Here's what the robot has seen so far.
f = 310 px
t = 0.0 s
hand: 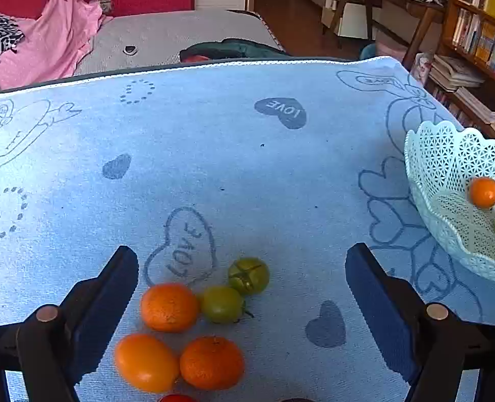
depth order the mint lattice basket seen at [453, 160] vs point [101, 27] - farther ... Point [101, 27]
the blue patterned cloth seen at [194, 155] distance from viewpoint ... 33cm
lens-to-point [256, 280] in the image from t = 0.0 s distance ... 21cm
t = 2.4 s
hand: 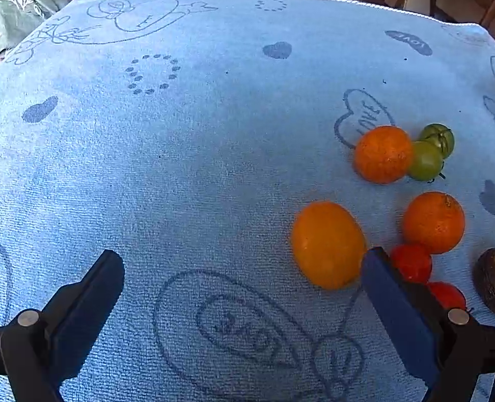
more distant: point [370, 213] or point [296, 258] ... Point [370, 213]
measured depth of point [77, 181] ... 18cm
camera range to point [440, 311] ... 7cm
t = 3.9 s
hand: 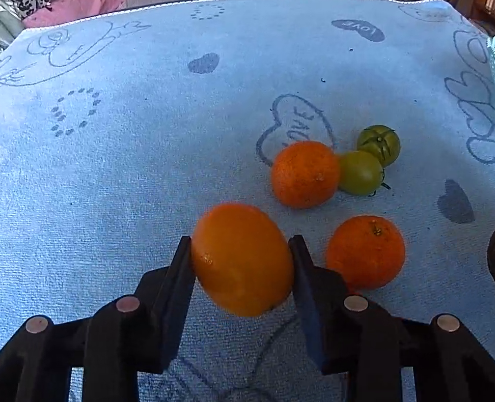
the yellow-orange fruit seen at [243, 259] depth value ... 10cm
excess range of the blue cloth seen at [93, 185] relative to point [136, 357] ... 12cm
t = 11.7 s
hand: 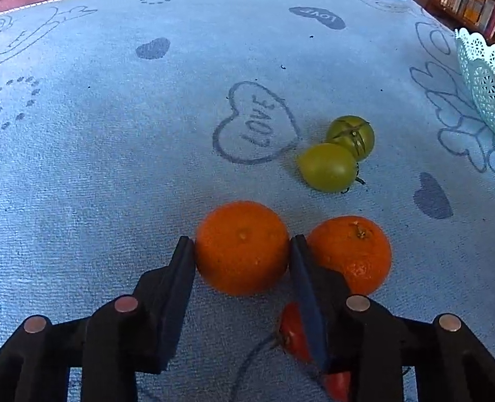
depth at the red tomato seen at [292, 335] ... 11cm
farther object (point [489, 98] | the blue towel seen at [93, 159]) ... Point [489, 98]
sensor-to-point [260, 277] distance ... 11cm
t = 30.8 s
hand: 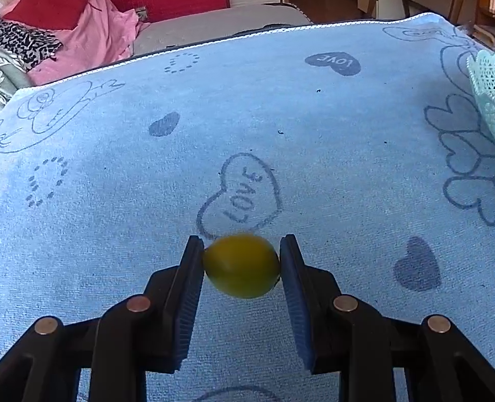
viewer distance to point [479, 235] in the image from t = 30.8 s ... 17cm
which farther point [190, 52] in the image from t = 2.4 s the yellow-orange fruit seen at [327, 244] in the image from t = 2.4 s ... Point [190, 52] in the image from t = 2.4 s
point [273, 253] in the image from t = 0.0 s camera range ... 25cm
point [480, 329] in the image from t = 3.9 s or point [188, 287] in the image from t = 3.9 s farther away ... Point [480, 329] in the image from t = 3.9 s
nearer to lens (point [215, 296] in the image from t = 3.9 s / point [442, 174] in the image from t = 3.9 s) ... Point [215, 296] in the image from t = 3.9 s
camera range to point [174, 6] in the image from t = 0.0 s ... 244cm
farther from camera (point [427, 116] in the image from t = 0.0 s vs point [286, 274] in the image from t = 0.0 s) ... Point [427, 116] in the image from t = 0.0 s
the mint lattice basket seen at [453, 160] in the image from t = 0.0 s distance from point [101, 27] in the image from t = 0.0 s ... 209cm
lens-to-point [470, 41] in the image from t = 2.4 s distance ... 39cm
